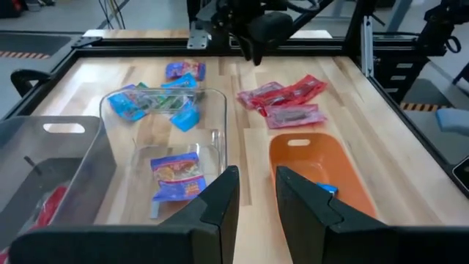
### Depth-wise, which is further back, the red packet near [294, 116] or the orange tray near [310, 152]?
It would be the red packet.

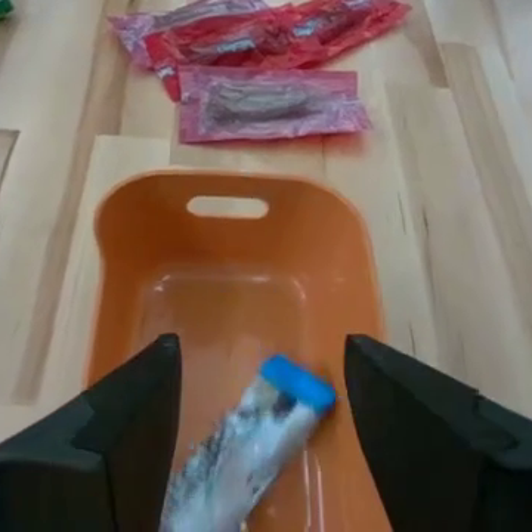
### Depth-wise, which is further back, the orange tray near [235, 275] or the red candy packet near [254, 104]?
It would be the red candy packet.

